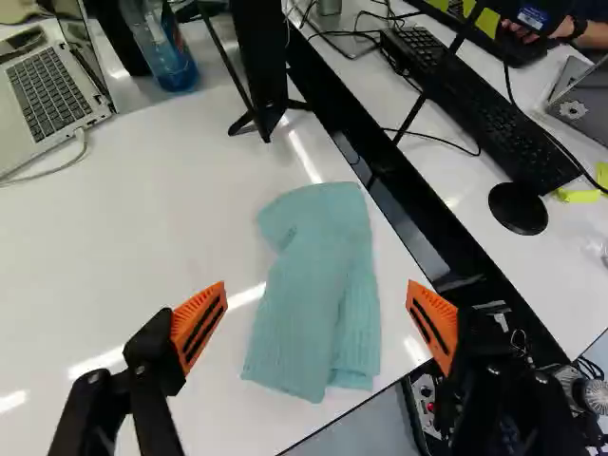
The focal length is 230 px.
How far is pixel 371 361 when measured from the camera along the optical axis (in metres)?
0.251

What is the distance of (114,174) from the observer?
1.140ft

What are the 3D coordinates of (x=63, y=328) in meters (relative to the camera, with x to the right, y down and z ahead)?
(-0.299, 0.109, 0.262)

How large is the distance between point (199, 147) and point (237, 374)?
13.39 inches

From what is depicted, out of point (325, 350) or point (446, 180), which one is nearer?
point (325, 350)

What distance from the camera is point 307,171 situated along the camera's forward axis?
362mm

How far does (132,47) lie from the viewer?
390mm

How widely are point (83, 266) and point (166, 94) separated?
331 millimetres

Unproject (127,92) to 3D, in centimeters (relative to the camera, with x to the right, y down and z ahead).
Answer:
(-34.9, -27.2, 41.7)

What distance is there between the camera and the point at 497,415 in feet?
0.279

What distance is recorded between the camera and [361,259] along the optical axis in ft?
0.958

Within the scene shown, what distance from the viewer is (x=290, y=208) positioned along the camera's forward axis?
0.306 meters

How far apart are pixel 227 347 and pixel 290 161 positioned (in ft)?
0.911

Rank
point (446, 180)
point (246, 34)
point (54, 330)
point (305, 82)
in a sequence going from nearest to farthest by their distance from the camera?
1. point (246, 34)
2. point (54, 330)
3. point (446, 180)
4. point (305, 82)

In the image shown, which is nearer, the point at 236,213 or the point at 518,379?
the point at 518,379

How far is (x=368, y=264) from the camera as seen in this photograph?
0.291 meters

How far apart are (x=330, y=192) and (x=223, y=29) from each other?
0.486 metres

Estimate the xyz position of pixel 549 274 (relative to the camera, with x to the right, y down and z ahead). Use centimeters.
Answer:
(32.2, 5.0, 30.3)

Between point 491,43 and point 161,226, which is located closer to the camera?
point 161,226

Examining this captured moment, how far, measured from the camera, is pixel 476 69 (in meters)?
0.463

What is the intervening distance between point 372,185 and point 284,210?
0.523 feet

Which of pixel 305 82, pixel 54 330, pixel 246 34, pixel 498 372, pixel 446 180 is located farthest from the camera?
pixel 305 82

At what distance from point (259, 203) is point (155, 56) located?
30.9 cm
